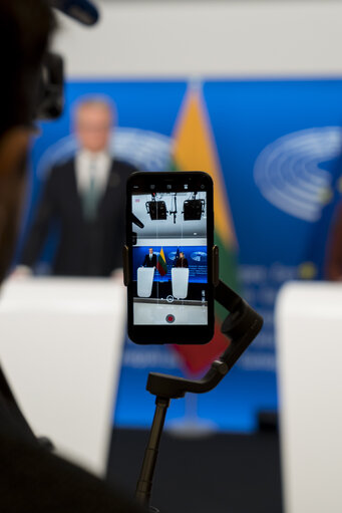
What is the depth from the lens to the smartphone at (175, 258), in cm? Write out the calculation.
Edge pixels: (169, 171), (168, 344)
True size across the view ≈ 14.0 cm
Apparent size = sqrt((169 - 168)^2 + (344 - 171)^2) = 173 px
Focal length ≈ 1300 px
Distance from the camera = focal length * true size / apparent size = 1300 * 14.0 / 173 = 105.2 cm
